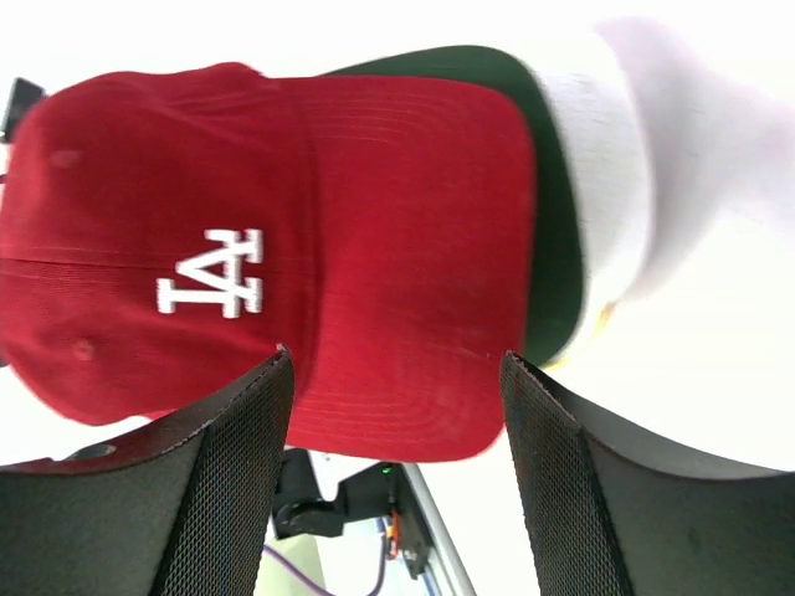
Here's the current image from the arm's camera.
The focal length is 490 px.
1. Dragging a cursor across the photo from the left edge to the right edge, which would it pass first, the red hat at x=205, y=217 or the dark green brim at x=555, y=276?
the red hat
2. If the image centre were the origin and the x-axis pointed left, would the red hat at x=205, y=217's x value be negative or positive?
positive
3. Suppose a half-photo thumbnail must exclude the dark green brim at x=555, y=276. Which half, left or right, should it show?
left
